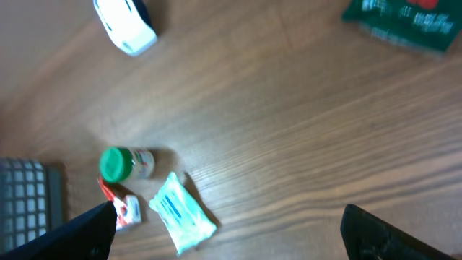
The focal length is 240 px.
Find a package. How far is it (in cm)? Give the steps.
Position in the image: (191, 228)
Opposite edges: (159, 191), (198, 243)
Span in the image = sqrt((198 - 159)^2 + (243 - 191)^2) = 65 px
Physical span ≈ 11.6 cm
Depth = focal length * physical span / span in the image = 240 * 11.6 / 65 = 42.8 cm
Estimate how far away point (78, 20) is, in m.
0.689
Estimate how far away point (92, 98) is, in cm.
61.4
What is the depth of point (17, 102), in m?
0.782
